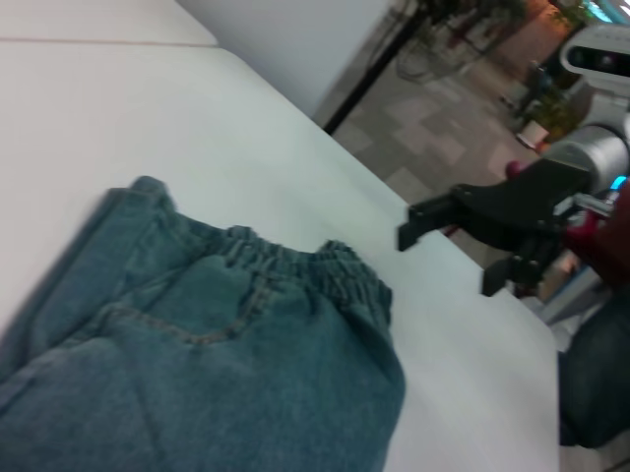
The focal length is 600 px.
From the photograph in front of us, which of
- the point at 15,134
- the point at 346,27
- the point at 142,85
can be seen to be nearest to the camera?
the point at 15,134

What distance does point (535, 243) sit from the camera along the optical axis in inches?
16.65

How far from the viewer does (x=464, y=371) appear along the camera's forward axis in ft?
1.84

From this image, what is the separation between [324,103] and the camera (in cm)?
93.0

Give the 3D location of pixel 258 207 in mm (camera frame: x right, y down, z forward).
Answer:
(-47, -29, 563)

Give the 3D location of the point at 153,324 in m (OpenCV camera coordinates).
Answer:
(-0.079, 0.044, 0.307)

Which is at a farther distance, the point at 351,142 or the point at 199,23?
the point at 351,142

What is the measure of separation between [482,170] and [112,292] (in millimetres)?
4078

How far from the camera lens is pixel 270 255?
1.306ft

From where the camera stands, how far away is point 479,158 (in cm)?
437.3

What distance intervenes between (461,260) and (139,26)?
496mm

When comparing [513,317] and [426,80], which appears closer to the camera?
[513,317]

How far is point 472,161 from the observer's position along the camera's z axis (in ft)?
13.63

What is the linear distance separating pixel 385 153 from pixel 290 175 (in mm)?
2582

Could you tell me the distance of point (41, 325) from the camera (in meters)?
0.29

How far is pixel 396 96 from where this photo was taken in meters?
4.26

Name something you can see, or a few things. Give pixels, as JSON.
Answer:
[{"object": "shorts", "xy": [198, 374]}]

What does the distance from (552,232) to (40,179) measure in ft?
1.16
